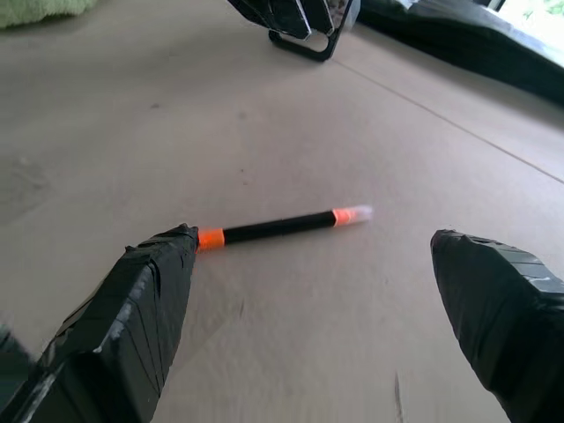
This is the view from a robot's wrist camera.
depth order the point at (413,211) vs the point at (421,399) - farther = the point at (413,211)
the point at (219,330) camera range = 18.6 cm
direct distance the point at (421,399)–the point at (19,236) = 24.2 cm
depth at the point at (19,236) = 20.0 cm
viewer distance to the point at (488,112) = 35.0 cm
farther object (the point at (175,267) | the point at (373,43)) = the point at (373,43)
